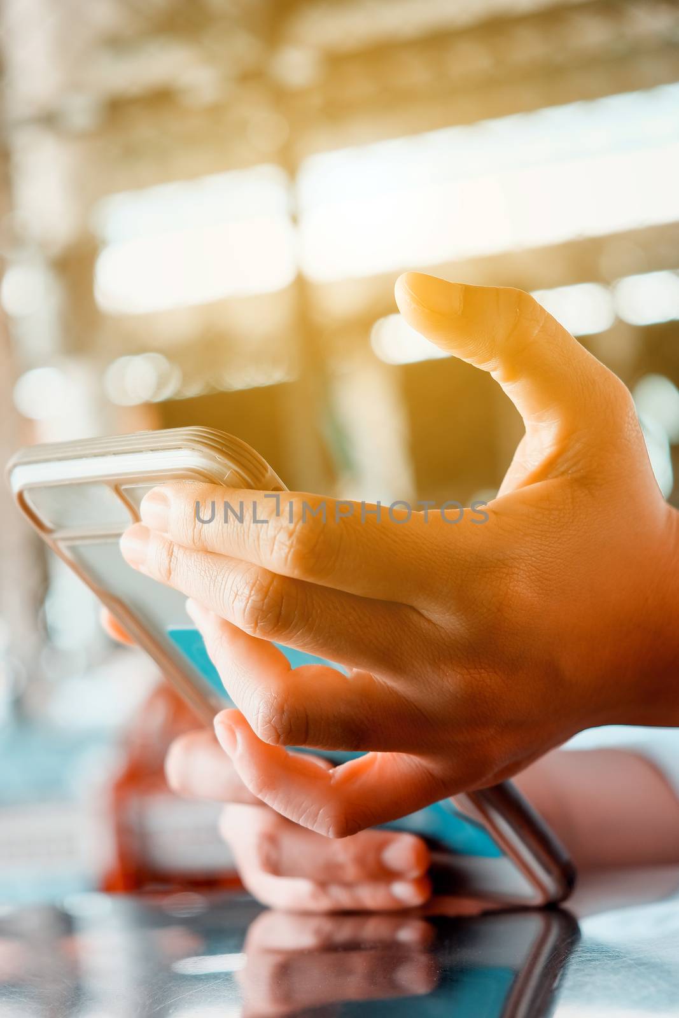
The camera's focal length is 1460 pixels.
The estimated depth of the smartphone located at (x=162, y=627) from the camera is thirty-two centimetres.
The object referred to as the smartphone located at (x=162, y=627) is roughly fourteen centimetres long.
